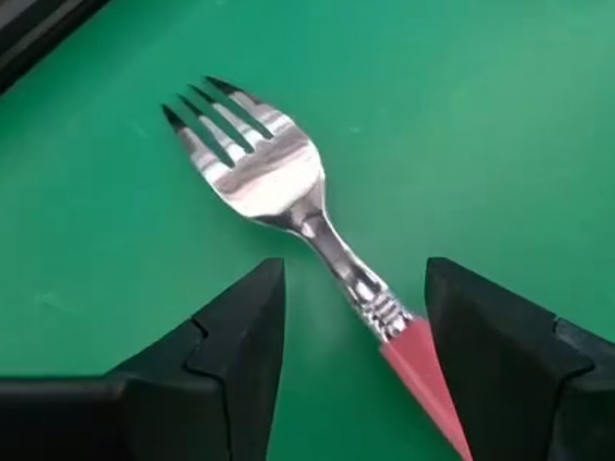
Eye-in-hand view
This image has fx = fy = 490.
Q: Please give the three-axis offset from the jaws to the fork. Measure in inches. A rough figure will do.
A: 1 inch to the left, 1 inch up, 0 inches forward
